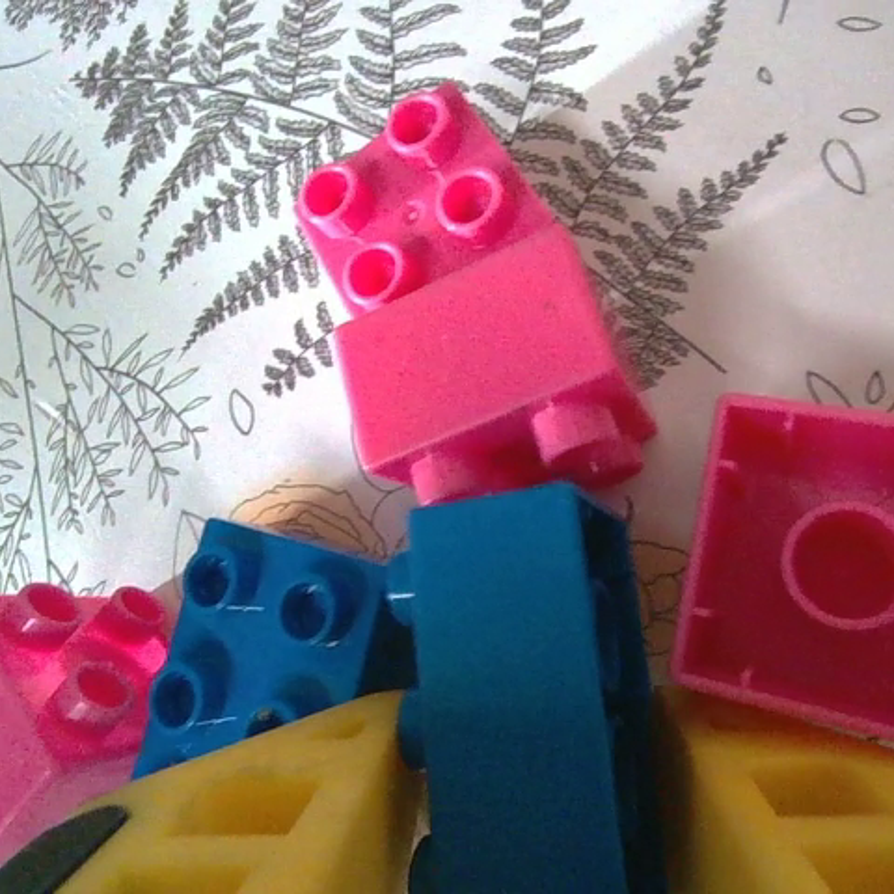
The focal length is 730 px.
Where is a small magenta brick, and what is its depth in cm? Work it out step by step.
Pixel: (487, 380)
Edge pixels: (339, 367), (580, 259)
Size in pixels = √((580 − 339)² + (367 − 259)²) = 264 px
Actual size ≈ 3.1 cm
Depth = focal length × actual size ÷ size in pixels = 730 × 3.1 ÷ 264 = 8.6 cm
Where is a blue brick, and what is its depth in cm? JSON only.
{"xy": [524, 717], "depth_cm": 7.1}
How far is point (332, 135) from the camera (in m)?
0.138
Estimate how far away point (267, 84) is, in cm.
14.7
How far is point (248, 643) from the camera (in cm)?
9.8
